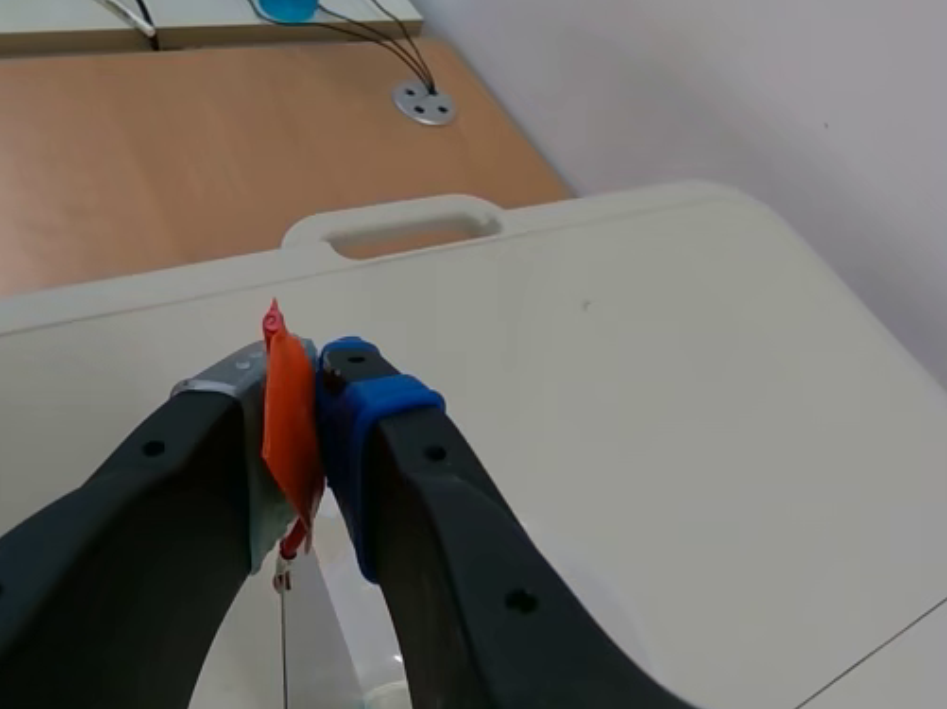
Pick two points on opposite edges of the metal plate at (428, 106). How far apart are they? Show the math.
Actual size: about 7.3 cm
Edges: (396, 91), (454, 118)
Size in pixels = sqrt((454 - 396)^2 + (118 - 91)^2) = 64 px
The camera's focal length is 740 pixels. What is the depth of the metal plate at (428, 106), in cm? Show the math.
Distance = focal length * actual size / size in pixels = 740 * 7.3 / 64 = 84.4 cm
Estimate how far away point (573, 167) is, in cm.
81.6
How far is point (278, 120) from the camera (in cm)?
75.8
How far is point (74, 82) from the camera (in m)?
0.705
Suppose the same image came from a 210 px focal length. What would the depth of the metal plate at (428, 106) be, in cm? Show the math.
Distance = focal length * actual size / size in pixels = 210 * 7.3 / 64 = 24.0 cm
